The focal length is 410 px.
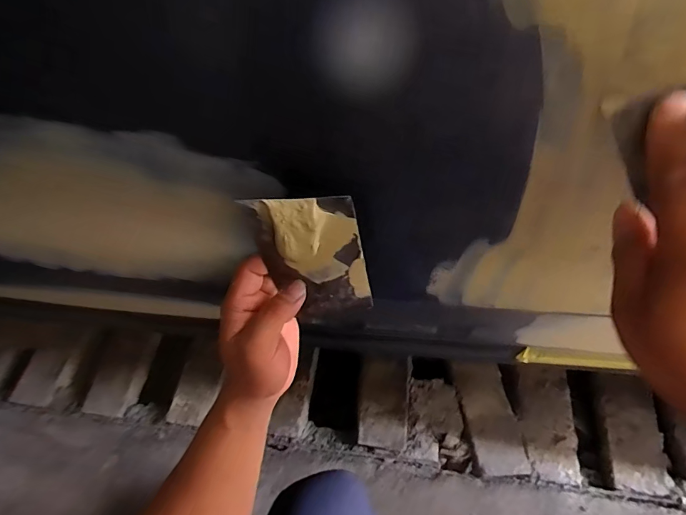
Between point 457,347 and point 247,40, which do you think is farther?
point 457,347

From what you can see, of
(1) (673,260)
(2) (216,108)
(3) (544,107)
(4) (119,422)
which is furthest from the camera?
(4) (119,422)

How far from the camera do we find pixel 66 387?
3.300 feet

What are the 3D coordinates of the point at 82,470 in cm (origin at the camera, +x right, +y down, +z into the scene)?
(-54.6, 44.6, 86.8)

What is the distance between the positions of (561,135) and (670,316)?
0.353ft

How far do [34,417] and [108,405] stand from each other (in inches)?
5.90

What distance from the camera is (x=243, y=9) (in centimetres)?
34.0

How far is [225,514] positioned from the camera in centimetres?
33.0

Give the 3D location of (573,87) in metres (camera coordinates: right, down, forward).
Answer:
(0.114, -0.084, 0.205)

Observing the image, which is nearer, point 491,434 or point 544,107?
point 544,107

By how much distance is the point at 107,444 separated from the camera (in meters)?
0.906

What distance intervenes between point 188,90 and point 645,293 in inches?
13.03

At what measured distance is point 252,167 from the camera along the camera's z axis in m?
0.301

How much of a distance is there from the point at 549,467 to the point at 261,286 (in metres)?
0.820

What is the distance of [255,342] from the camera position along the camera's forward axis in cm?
30.0

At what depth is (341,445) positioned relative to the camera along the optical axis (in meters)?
0.875

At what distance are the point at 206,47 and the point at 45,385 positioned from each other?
39.64 inches

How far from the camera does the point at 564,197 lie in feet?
0.880

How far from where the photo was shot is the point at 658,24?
178 mm

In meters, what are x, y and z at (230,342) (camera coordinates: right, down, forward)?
(-0.084, 0.063, 0.308)

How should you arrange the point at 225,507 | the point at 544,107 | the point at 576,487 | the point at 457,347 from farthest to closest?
the point at 576,487, the point at 457,347, the point at 225,507, the point at 544,107

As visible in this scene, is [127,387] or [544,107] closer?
[544,107]

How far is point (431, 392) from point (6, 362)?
102.5 centimetres
